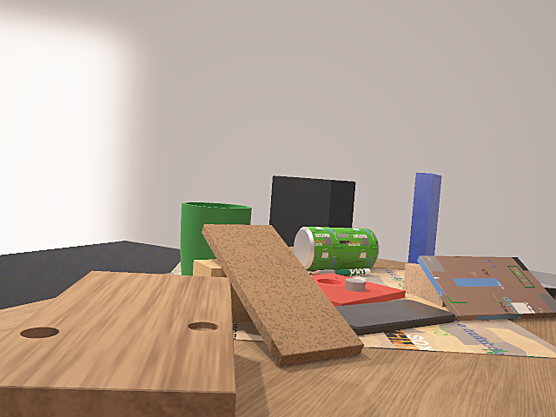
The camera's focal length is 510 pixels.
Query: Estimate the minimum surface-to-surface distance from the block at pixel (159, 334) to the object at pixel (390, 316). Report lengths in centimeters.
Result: 12
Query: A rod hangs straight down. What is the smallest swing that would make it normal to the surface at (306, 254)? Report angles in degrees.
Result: 89
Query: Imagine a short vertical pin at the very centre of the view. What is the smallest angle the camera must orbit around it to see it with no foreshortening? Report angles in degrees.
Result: 4
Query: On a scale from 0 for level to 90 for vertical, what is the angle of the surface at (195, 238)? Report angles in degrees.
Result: 88
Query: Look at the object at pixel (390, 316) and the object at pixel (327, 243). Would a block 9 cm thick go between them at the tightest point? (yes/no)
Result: yes
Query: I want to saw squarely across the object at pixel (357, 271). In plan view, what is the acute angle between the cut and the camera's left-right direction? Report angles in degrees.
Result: 62
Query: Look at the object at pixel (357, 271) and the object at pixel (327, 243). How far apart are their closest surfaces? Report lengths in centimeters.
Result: 2
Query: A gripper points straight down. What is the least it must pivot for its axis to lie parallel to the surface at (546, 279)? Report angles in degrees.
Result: 71
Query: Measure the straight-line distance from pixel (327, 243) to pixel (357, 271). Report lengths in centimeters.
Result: 6
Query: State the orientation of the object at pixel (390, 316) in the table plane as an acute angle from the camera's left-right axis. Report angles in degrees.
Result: 32
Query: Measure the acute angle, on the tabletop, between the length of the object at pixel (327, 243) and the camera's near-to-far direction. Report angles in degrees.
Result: 66
